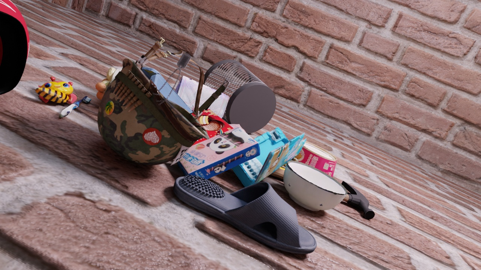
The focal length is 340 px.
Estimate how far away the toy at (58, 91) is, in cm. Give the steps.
Edge pixels: (35, 89), (73, 90)
True size across the view ≈ 8.2 cm
Size in the image = √((73 − 35)² + (90 − 89)²) = 38 px
Depth = focal length × true size ÷ size in the image = 340 × 8.2 ÷ 38 = 73.4 cm
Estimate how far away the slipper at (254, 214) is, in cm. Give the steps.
Edge pixels: (178, 177), (315, 248)
True size across the view ≈ 26.7 cm
Size in the image = √((315 − 178)² + (248 − 177)²) = 154 px
Depth = focal length × true size ÷ size in the image = 340 × 26.7 ÷ 154 = 58.9 cm
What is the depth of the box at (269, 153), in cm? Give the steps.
Edge pixels: (239, 179), (303, 133)
True size across the view ≈ 18.6 cm
Size in the image = √((303 − 239)² + (179 − 133)²) = 79 px
Depth = focal length × true size ÷ size in the image = 340 × 18.6 ÷ 79 = 80.1 cm
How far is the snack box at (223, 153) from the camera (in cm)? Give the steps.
Edge pixels: (181, 170), (253, 139)
True size across the view ≈ 15.8 cm
Size in the image = √((253 − 181)² + (170 − 139)²) = 78 px
Depth = focal length × true size ÷ size in the image = 340 × 15.8 ÷ 78 = 68.9 cm
